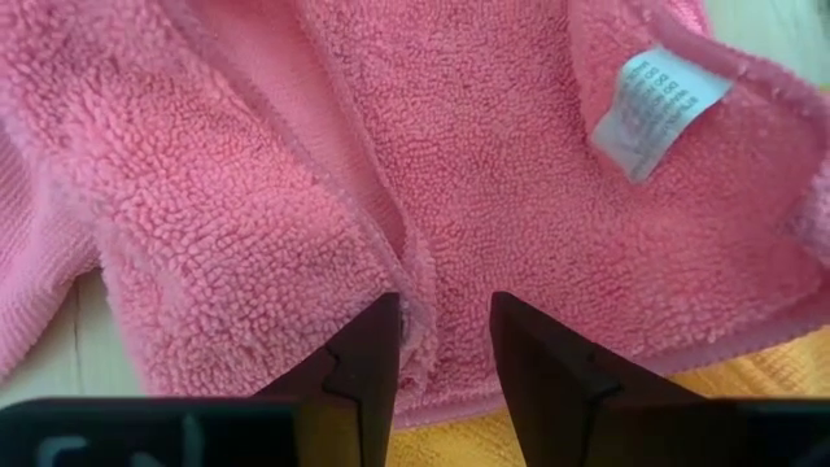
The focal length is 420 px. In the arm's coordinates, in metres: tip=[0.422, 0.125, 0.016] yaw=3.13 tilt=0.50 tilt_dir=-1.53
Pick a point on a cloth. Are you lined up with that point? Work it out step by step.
Cloth: pixel (782, 371)
Spot straight below the gripper: (449, 306)
Error right in the picture ≈ 0.086 m
Error up in the picture ≈ -0.017 m
Picture right, in the arm's axes = (cos(yaw), sin(yaw)) = (cos(3.13), sin(3.13)) = (-1.000, 0.012)
Picture up, in the arm's axes = (-sin(yaw), cos(yaw)) = (-0.012, -1.000)
Move = error right × picture right + error up × picture up = 0.086 × (-1.000, 0.012) + (-0.017) × (-0.012, -1.000) = (-0.086, 0.018) m
New position = tip + move = (0.422, 0.125) + (-0.086, 0.018) = (0.336, 0.143) m
Distance to move = √((-0.086)² + 0.018²) = 0.088 m
Lined up (within 0.02 m)? 0.088 ≥ 0.02, so no
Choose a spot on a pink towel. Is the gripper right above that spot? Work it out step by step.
Pink towel: pixel (292, 156)
Spot straight below the gripper: (449, 306)
Error right in the picture ≈ -0.041 m
Error up in the picture ≈ 0.039 m
Picture right, in the arm's axes = (cos(yaw), sin(yaw)) = (cos(3.13), sin(3.13)) = (-1.000, 0.012)
Picture up, in the arm's axes = (-sin(yaw), cos(yaw)) = (-0.012, -1.000)
Move = error right × picture right + error up × picture up = -0.041 × (-1.000, 0.012) + 0.039 × (-0.012, -1.000) = (0.041, -0.039) m
New position = tip + move = (0.422, 0.125) + (0.041, -0.039) = (0.463, 0.086) m
Distance to move = √(0.041² + (-0.039)²) = 0.057 m
Lined up (within 0.02 m)? 0.057 ≥ 0.02, so no
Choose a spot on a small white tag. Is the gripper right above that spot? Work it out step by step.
Small white tag: pixel (669, 90)
Spot straight below the gripper: (449, 306)
Error right in the picture ≈ 0.050 m
Error up in the picture ≈ 0.050 m
Picture right, in the arm's axes = (cos(yaw), sin(yaw)) = (cos(3.13), sin(3.13)) = (-1.000, 0.012)
Picture up, in the arm's axes = (-sin(yaw), cos(yaw)) = (-0.012, -1.000)
Move = error right × picture right + error up × picture up = 0.050 × (-1.000, 0.012) + 0.050 × (-0.012, -1.000) = (-0.051, -0.049) m
New position = tip + move = (0.422, 0.125) + (-0.051, -0.049) = (0.371, 0.076) m
Distance to move = √((-0.051)² + (-0.049)²) = 0.071 m
Lined up (within 0.02 m)? 0.071 ≥ 0.02, so no
